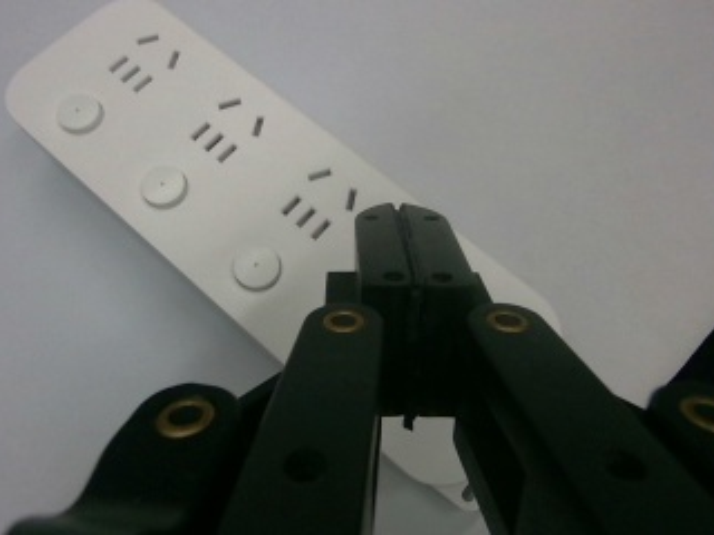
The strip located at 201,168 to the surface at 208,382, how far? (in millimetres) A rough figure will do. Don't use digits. seventy-five millimetres
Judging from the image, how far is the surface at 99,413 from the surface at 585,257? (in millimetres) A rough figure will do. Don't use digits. one hundred eighty-seven millimetres
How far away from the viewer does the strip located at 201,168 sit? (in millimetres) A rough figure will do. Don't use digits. one hundred sixty-three millimetres
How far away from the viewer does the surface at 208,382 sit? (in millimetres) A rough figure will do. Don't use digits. one hundred seventy-two millimetres
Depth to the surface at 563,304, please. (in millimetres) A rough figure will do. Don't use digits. one hundred eighty millimetres
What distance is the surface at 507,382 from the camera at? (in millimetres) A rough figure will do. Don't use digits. sixty-four millimetres
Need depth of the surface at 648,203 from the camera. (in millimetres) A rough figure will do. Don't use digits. one hundred ninety-two millimetres
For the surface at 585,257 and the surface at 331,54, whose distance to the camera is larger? the surface at 331,54
